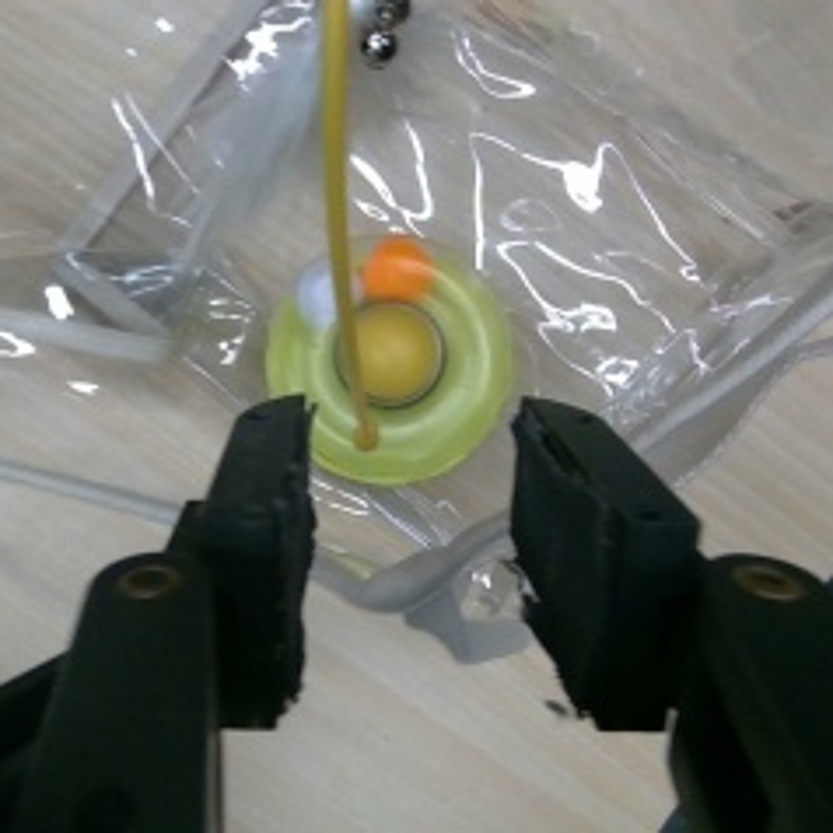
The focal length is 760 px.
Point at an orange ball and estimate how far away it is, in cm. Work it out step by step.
Pixel: (400, 264)
Edge pixels: (365, 267), (432, 267)
Size in pixels = 432 - 365 = 67 px
Physical size ~ 2.2 cm
Depth = focal length * physical size / size in pixels = 760 * 2.2 / 67 = 25.0 cm
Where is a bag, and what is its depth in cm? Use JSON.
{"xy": [15, 239], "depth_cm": 30.3}
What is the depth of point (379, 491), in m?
0.31
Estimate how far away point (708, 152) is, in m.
0.32
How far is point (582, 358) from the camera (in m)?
0.32
